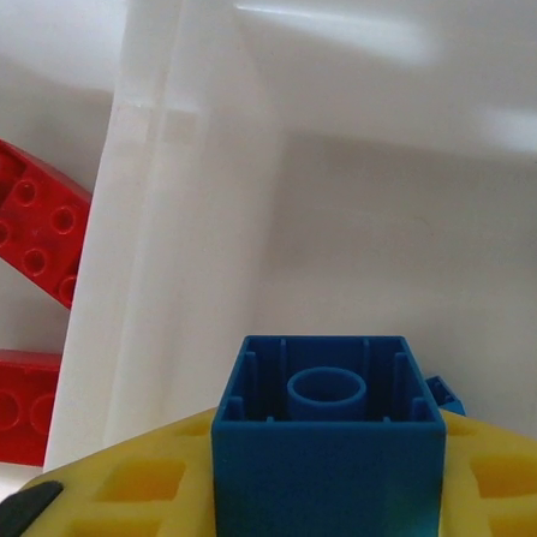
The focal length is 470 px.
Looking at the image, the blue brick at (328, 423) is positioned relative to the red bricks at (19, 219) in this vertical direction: down.
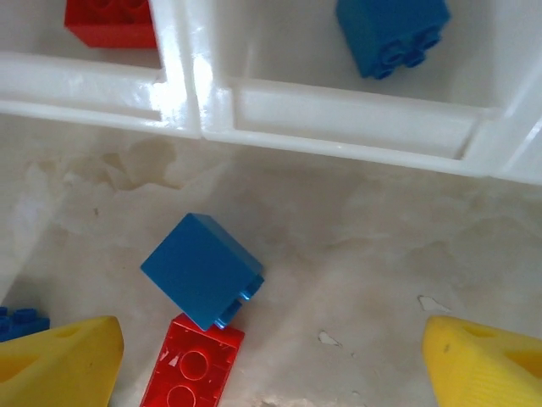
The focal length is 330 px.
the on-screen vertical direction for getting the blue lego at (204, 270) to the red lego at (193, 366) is down
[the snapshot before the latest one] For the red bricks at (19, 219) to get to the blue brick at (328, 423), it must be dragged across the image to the right.
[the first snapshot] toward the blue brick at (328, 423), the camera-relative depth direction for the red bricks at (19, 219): closer
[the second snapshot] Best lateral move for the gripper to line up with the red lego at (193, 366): left.
